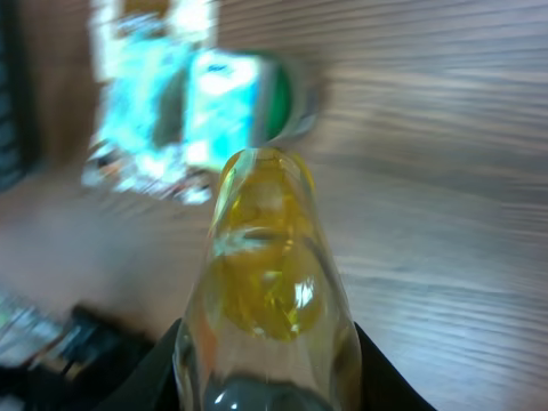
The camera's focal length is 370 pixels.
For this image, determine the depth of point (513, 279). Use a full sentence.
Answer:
The distance between the lens and point (513, 279) is 28.2 centimeters.
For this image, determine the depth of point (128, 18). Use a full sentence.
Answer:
The distance between the lens and point (128, 18) is 37.7 centimeters.
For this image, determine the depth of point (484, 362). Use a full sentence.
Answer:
The distance between the lens and point (484, 362) is 30.9 centimeters.
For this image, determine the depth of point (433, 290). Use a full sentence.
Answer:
The distance between the lens and point (433, 290) is 31.5 centimeters.
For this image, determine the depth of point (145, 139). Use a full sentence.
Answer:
The distance between the lens and point (145, 139) is 34.3 centimeters.
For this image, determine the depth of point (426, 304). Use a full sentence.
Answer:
The distance between the lens and point (426, 304) is 32.1 centimeters.
